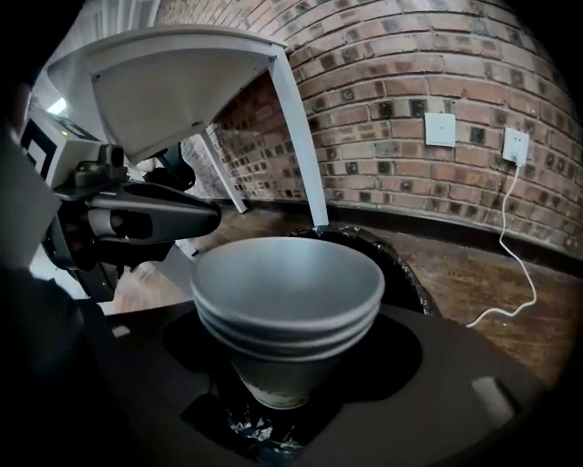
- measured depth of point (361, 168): 0.417 m
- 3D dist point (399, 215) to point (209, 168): 1.412 m
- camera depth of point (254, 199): 0.973 m
